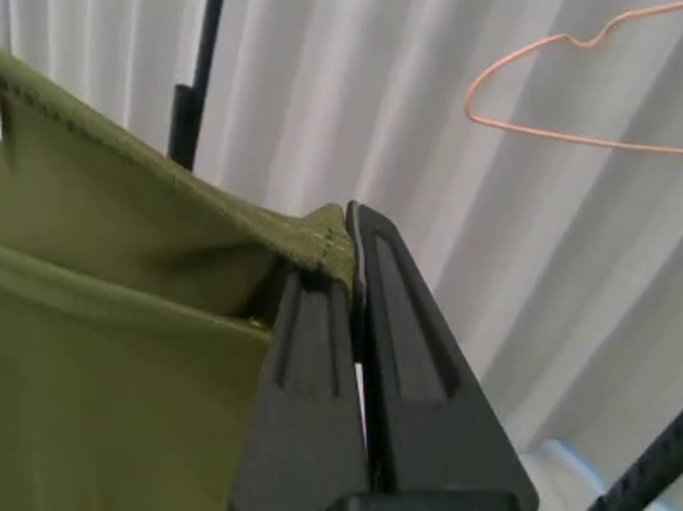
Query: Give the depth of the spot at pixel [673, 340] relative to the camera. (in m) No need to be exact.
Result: 1.2 m.
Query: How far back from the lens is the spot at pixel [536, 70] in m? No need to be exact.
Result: 1.1 m.
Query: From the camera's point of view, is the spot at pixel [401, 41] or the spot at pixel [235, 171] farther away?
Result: The spot at pixel [235, 171].
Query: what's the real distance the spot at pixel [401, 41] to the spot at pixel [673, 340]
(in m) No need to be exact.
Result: 0.8 m.
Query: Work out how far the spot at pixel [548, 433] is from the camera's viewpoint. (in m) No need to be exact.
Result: 1.4 m.
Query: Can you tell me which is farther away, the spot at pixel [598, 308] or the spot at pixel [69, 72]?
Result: The spot at pixel [69, 72].
